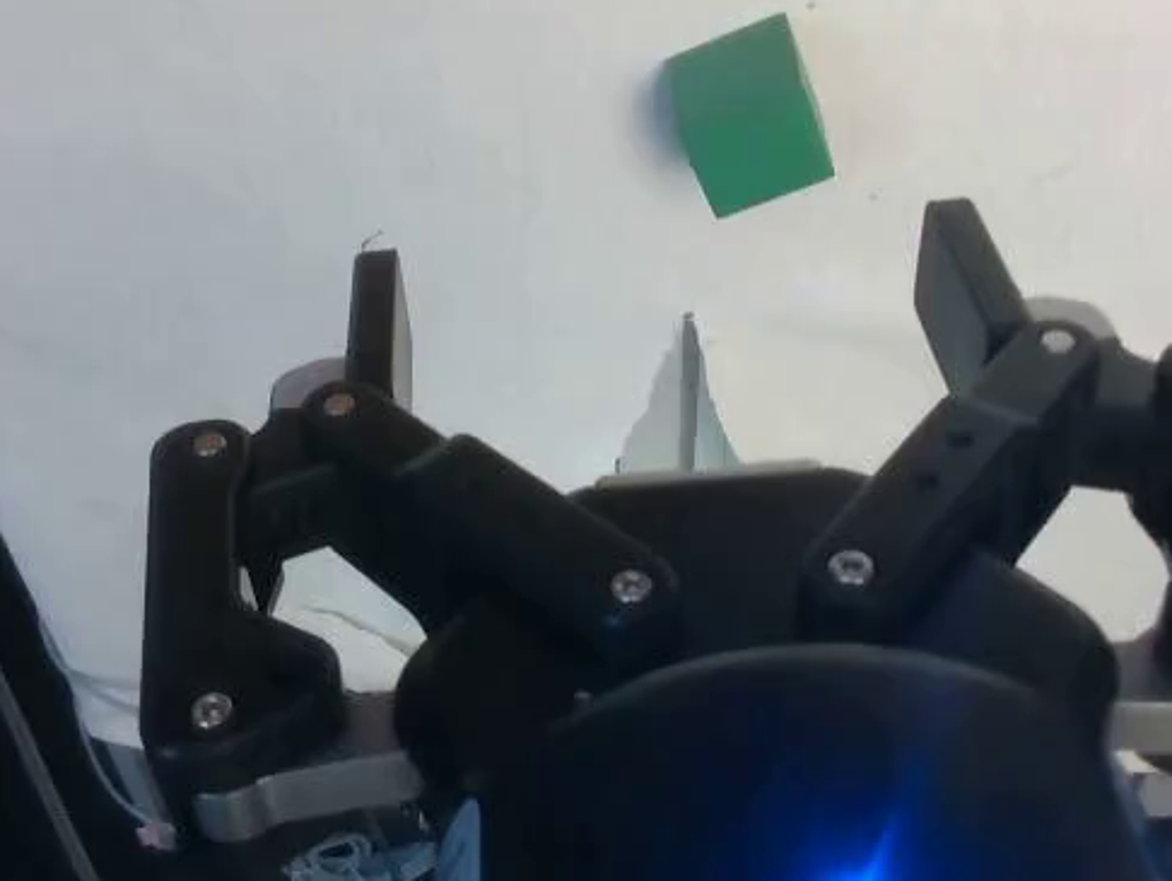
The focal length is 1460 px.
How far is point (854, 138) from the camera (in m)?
0.628
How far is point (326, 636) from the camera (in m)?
0.870
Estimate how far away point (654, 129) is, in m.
0.623
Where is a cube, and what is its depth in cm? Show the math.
Pixel: (743, 104)
Opposite edges: (718, 36), (777, 197)
Size in pixels = √((777 - 718)² + (197 - 36)²) = 171 px
Physical size ≈ 6.9 cm
Distance from the camera = focal length · physical size / size in pixels = 1460 · 6.9 / 171 = 58.9 cm
